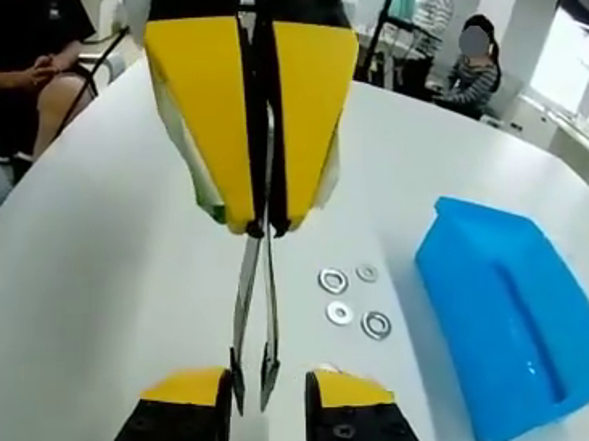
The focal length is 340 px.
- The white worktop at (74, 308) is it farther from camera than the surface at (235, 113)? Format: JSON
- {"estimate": true}
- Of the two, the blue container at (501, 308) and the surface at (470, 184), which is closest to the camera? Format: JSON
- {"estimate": "blue container at (501, 308)"}
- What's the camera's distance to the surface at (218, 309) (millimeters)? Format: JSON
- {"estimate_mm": 173}
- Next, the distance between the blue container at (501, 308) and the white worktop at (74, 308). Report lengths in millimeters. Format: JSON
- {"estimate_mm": 224}
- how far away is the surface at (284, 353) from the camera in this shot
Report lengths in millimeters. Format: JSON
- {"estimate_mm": 164}
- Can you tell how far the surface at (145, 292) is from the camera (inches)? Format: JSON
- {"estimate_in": 6.6}
